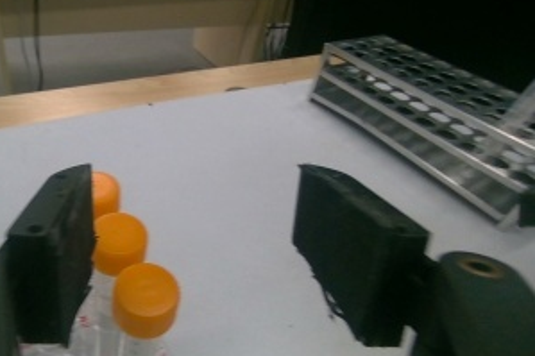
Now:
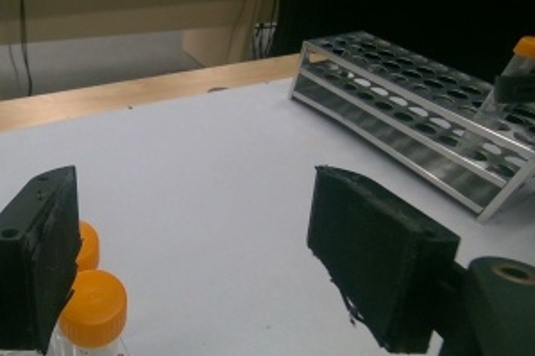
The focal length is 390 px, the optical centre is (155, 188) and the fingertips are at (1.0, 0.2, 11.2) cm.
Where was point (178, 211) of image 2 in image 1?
[198, 209]
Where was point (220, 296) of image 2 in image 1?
[243, 293]
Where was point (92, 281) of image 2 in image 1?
[145, 274]
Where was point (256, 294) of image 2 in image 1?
[278, 293]
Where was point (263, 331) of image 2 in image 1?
[286, 330]
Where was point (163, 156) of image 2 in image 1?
[183, 154]
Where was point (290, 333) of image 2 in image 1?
[312, 332]
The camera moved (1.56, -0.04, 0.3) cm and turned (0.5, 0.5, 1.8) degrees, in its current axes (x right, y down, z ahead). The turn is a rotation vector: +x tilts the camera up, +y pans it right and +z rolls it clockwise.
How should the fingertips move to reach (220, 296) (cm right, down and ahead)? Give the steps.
Match in image 1: (243, 293)
Lens distortion: small
With the camera's turn undone = (243, 293) rotated by (-0.5, -0.5, -1.8) degrees = (243, 294)
Parallax in x = 243 - 220 = 23 px
Pixels from centre = 243 - 155 = 88 px
Depth = (focal length × move right - pixels from centre × move ahead) / parallax = (390 × 1.56 - 88 × 0.3) / 23 = (608.4 - 26.4) / 23 = 582 / 23 = 25.3 cm
Right of the camera = (x - centre x) × depth / focal length = (220 - 155) × 25.3 / 390 = 4.2 cm
Down from the camera = (y - centre y) × depth / focal length = (296 - 188) × 25.3 / 390 = 7.0 cm
From the fingertips = (right, down, depth) - fingertips = (4.2, 7.0, 25.3) - (1.0, 0.2, 11.2) = (3.2, 6.8, 14.1) cm
Between the fingers? no
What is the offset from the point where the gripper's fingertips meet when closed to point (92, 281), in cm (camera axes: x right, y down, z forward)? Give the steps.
Match in image 1: (145, 274)
Lens distortion: small
With the camera's turn undone = (145, 274) rotated by (-0.5, -0.5, -1.8) degrees = (144, 278)
Parallax in x = 144 - 92 = 52 px
Pixels from centre = 144 - 155 = -11 px
Depth = (focal length × move right - pixels from centre × move ahead) / parallax = (390 × 1.56 - (-11) × 0.3) / 52 = (608.4 - (-3.3)) / 52 = 611.7 / 52 = 11.8 cm
Right of the camera = (x - centre x) × depth / focal length = (92 - 155) × 11.8 / 390 = -1.9 cm
Down from the camera = (y - centre y) × depth / focal length = (281 - 188) × 11.8 / 390 = 2.8 cm
From the fingertips = (right, down, depth) - fingertips = (-1.9, 2.8, 11.8) - (1.0, 0.2, 11.2) = (-2.9, 2.6, 0.6) cm
Between the fingers? no
